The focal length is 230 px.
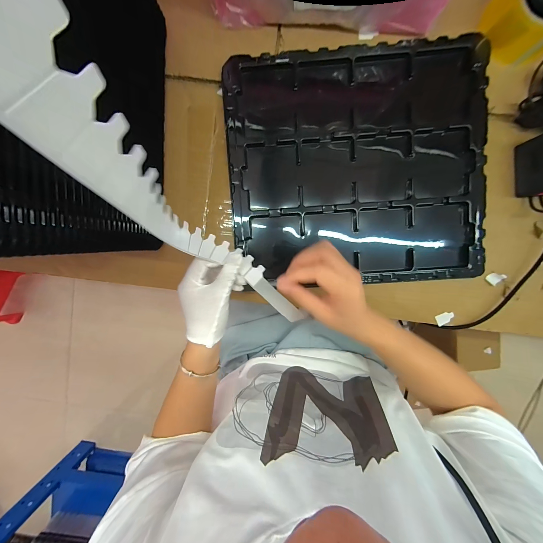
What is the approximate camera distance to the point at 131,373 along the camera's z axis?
5.059 ft

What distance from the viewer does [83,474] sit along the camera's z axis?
1241 millimetres

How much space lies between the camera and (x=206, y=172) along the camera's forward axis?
0.36 metres

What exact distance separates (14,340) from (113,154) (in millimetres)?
2025

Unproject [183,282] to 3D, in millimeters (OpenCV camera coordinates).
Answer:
(-110, 13, 288)

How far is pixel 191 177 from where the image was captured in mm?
359

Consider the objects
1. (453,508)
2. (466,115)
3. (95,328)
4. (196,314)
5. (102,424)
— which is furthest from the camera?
(102,424)

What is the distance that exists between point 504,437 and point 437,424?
0.06 meters

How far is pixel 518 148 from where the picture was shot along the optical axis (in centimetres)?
34.8

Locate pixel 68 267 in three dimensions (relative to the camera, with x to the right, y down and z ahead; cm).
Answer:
(-34.0, -0.6, 38.6)

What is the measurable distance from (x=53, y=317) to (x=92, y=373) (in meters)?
0.41

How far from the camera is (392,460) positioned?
0.716 ft

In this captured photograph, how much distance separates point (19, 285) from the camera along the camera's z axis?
1159mm

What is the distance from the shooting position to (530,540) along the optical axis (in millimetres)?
170

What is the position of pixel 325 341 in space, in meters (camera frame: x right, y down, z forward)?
(0.103, 0.134, 0.441)

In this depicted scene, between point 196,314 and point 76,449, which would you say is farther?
point 76,449

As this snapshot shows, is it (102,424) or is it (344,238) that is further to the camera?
(102,424)

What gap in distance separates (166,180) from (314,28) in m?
0.31

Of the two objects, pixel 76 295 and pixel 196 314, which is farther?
pixel 76 295

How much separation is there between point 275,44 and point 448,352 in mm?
966

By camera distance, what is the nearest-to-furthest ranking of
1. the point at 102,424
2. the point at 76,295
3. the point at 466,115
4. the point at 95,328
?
the point at 466,115, the point at 76,295, the point at 95,328, the point at 102,424

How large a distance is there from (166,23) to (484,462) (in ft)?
2.22

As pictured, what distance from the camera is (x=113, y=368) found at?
1455 millimetres
